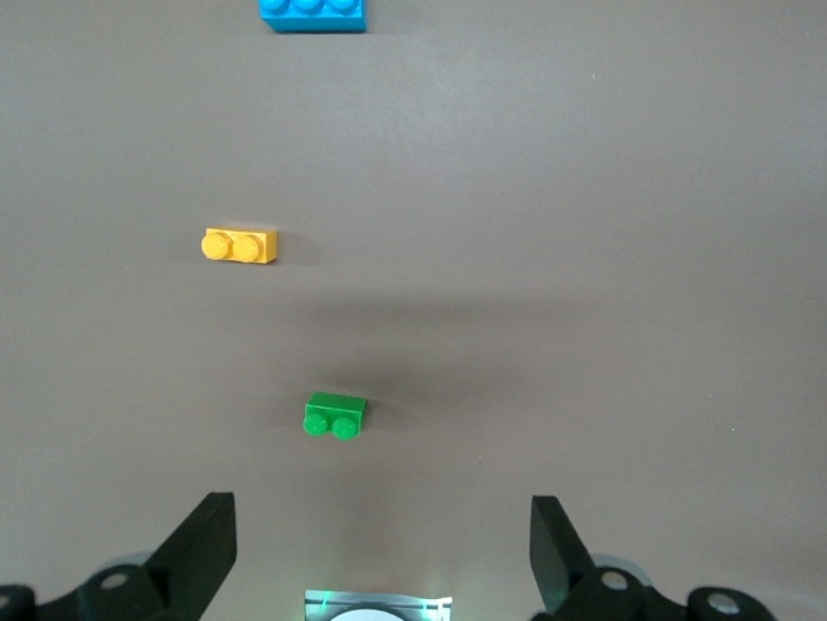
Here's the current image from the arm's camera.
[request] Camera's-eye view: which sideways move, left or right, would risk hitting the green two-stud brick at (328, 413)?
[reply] left
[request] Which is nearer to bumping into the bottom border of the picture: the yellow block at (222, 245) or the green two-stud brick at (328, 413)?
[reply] the green two-stud brick
